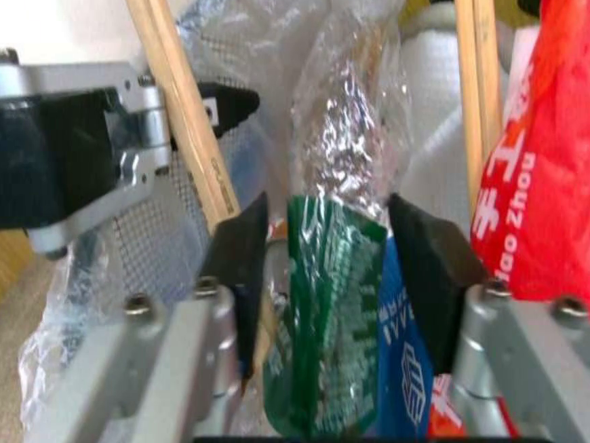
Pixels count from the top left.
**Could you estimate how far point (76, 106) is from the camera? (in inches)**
4.9 inches.

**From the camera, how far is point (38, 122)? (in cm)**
11.1 centimeters.

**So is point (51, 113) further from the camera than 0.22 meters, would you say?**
Nope.

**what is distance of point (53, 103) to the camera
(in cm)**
11.5 centimeters.

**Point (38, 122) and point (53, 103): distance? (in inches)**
0.3 inches.

